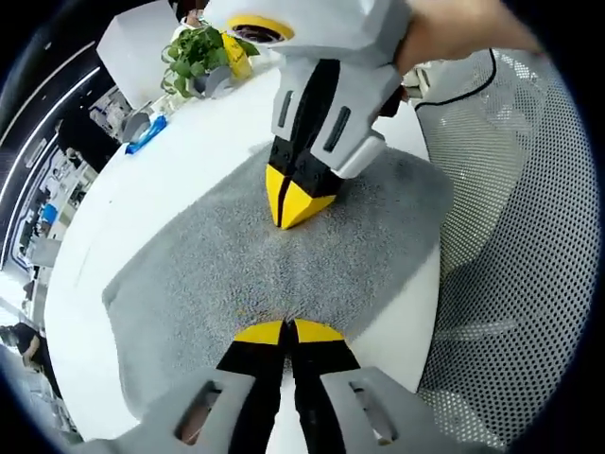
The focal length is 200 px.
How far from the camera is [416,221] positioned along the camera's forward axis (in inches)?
5.47

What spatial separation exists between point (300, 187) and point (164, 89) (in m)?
0.75

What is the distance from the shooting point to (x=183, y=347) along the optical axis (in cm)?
11.7

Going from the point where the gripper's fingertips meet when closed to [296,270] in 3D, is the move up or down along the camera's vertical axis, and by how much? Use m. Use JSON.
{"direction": "up", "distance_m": 0.022}

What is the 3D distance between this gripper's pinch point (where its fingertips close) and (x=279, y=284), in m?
0.02

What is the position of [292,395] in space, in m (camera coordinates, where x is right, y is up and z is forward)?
(-0.002, -0.108, 0.097)

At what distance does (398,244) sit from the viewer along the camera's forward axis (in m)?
0.13

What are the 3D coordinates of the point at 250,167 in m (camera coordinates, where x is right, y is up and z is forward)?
(-0.049, 0.070, 0.214)

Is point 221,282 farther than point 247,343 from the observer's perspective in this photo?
Yes

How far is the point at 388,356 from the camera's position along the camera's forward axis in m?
0.10

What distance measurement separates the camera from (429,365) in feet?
0.29

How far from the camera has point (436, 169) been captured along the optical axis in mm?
160

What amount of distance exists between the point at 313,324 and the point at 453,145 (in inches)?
9.09

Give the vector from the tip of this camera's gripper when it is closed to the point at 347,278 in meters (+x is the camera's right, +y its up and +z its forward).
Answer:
(0.037, 0.018, 0.002)

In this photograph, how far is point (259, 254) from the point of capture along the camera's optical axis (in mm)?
148

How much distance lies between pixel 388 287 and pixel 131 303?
0.24 meters

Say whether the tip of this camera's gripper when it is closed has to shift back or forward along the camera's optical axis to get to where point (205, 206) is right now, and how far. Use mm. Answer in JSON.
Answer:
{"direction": "forward", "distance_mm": 65}

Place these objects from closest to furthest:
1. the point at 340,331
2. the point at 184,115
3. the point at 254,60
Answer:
the point at 340,331
the point at 184,115
the point at 254,60

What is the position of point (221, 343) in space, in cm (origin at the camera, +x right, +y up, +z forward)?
(-5.1, -7.9, 11.6)

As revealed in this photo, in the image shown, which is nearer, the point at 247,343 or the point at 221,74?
the point at 247,343

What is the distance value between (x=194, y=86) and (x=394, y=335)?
750mm

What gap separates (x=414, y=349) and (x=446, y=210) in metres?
0.12

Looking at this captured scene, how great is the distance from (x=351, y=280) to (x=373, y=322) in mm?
33

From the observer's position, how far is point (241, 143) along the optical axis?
0.842 ft

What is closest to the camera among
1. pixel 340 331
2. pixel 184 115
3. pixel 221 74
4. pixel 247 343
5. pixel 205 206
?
pixel 247 343

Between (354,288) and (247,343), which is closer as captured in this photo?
(247,343)

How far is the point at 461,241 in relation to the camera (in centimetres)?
11.7
